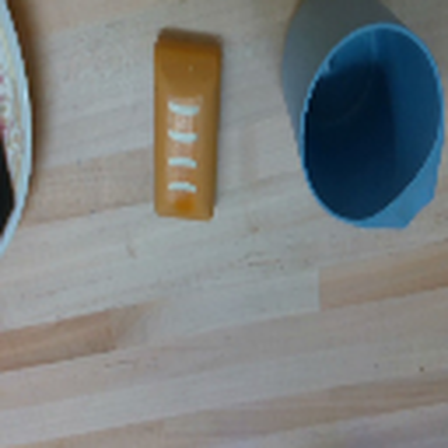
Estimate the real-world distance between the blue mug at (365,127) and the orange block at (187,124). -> Approx. 0.122 m
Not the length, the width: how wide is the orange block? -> Approx. 0.043 m
